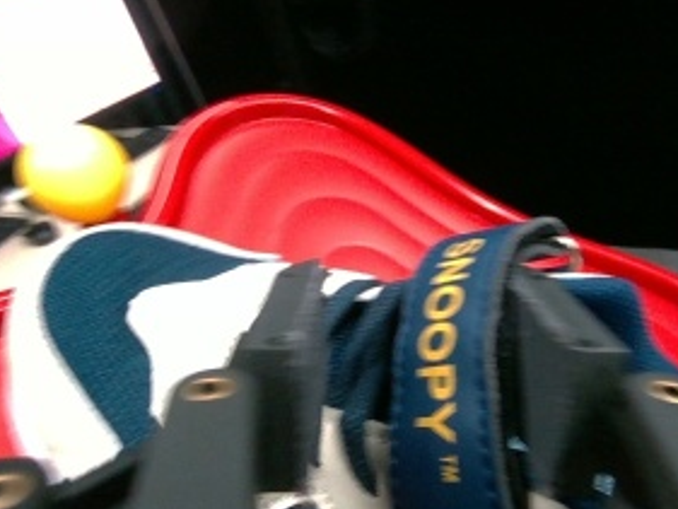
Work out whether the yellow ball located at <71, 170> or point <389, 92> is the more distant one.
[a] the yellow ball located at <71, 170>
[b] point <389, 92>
[b]
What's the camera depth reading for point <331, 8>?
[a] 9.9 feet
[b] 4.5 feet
[b]
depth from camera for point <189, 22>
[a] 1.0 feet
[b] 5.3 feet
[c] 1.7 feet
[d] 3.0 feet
[b]
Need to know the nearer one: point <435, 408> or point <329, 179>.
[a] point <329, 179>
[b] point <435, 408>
[b]
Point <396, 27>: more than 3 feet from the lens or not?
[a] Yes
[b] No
[a]
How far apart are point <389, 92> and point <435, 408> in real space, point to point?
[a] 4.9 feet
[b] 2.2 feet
[a]
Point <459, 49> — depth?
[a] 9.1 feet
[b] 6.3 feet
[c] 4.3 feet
[c]
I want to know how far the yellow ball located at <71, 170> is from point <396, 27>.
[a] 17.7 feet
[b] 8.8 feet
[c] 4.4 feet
[c]
